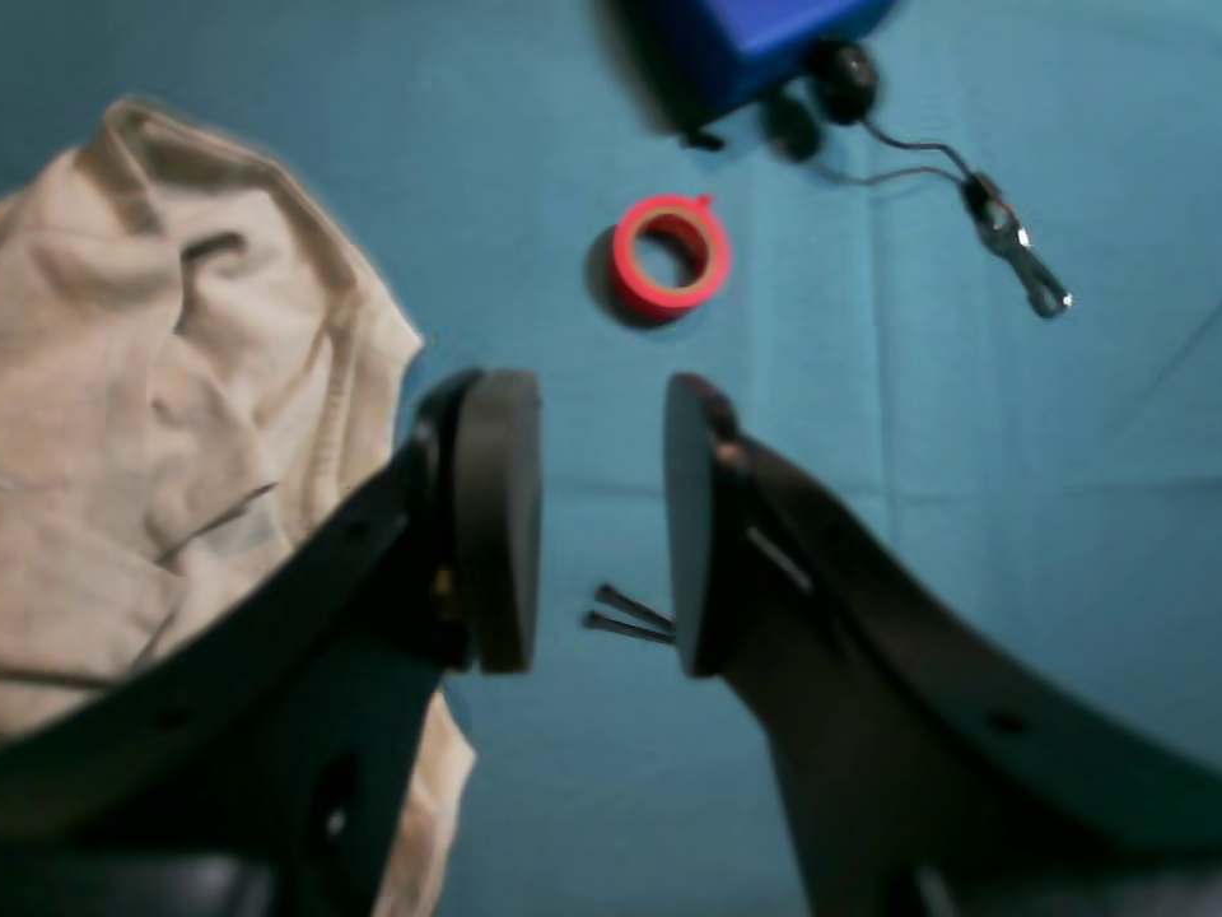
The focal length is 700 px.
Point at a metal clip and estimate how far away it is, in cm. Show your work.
Position in the image: (1004, 233)
Edge pixels: (966, 179), (1058, 315)
Apparent span = √((1058 - 966)² + (315 - 179)²) = 164 px
Actual span ≈ 7.4 cm
Depth = focal length · actual span / apparent span = 700 · 7.4 / 164 = 31.6 cm
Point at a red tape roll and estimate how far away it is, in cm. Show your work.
Position in the image: (676, 214)
Edge pixels: (672, 195), (672, 319)
Apparent span = 319 - 195 = 124 px
Actual span ≈ 4.5 cm
Depth = focal length · actual span / apparent span = 700 · 4.5 / 124 = 25.4 cm
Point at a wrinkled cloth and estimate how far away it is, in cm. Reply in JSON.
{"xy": [88, 396], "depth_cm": 20.2}
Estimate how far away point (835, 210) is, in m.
0.295
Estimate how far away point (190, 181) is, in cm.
21.7
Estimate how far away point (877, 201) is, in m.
0.302
